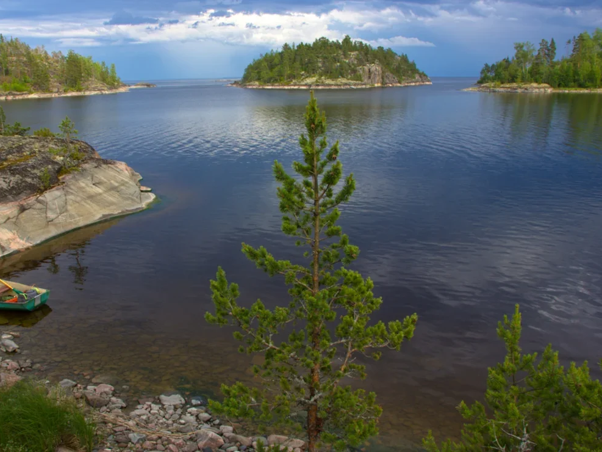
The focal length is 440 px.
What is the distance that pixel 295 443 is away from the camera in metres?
15.7

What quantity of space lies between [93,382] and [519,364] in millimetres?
16876

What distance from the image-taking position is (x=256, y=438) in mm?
15886

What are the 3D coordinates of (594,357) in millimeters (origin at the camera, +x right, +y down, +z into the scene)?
(14609, 6532, 22799)

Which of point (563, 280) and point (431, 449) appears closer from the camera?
point (431, 449)

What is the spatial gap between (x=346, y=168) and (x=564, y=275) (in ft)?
106

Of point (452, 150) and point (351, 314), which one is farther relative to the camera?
point (452, 150)

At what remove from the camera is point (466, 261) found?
3314 cm

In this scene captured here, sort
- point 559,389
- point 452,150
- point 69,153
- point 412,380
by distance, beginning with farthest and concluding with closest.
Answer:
1. point 452,150
2. point 69,153
3. point 412,380
4. point 559,389

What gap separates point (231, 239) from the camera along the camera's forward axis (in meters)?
37.2

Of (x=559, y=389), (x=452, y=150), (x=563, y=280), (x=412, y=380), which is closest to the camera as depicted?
(x=559, y=389)

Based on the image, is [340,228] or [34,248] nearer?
[340,228]

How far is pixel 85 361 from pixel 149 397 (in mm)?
4813

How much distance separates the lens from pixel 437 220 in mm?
40858

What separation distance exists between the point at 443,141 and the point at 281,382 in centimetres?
7149

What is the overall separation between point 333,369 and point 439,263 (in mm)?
14713

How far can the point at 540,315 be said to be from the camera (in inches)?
1036

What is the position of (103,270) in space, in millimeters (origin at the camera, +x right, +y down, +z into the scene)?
(-14559, 3299, 31516)

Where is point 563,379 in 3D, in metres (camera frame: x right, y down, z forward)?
(6.37, 3.73, 11.06)

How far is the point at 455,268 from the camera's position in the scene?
3198cm

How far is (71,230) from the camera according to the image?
127ft

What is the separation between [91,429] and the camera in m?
13.4

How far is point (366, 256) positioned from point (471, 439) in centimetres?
2248
